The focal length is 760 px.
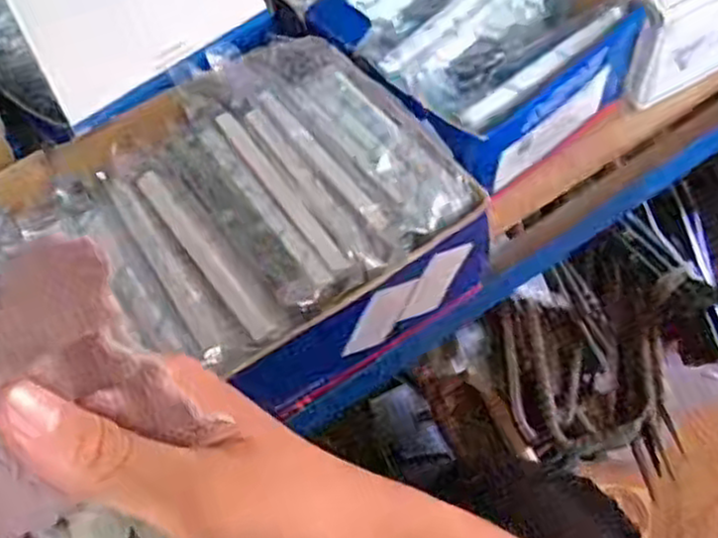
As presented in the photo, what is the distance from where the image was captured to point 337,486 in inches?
10.15

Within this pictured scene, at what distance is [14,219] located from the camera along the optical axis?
0.40 metres

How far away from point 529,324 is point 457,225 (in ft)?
1.92

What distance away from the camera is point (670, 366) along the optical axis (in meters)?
0.95

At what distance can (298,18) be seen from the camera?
441 millimetres

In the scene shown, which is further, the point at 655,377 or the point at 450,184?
the point at 655,377

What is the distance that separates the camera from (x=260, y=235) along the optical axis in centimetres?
38.0

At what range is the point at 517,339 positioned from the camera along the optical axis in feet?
3.02

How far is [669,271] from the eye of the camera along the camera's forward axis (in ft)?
3.11

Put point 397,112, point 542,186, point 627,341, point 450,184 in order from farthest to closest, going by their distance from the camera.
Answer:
point 627,341, point 542,186, point 397,112, point 450,184

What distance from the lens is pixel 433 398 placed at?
98.1 centimetres

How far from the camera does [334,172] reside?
1.293 ft

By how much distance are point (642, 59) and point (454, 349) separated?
526 millimetres

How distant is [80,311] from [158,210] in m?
0.20

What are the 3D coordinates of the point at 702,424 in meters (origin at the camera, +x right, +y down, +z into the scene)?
(0.513, 0.232, 1.102)

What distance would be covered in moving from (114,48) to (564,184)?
0.909 feet

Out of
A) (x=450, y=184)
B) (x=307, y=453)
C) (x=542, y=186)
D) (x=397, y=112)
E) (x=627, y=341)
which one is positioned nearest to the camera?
(x=307, y=453)

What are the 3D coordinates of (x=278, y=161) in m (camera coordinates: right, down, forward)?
(-0.041, -0.055, 0.402)

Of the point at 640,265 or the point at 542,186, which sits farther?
the point at 640,265

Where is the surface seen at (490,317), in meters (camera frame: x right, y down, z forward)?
(0.162, 0.060, 0.925)

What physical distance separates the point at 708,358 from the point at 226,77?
77.1 centimetres

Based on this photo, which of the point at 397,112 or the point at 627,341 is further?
the point at 627,341

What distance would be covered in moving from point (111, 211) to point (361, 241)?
13.3 cm
